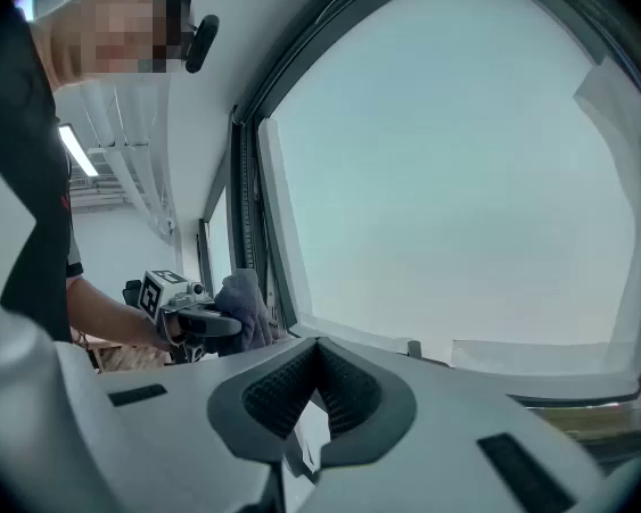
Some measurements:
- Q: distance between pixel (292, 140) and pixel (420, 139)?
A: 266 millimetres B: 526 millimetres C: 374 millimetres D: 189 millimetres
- C
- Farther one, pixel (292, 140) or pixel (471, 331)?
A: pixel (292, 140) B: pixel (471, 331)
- A
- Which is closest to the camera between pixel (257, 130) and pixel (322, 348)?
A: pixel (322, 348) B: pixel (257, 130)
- A
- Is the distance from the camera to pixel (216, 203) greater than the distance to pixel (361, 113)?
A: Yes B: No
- A
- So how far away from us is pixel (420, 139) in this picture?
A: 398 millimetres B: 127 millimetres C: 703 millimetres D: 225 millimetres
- D
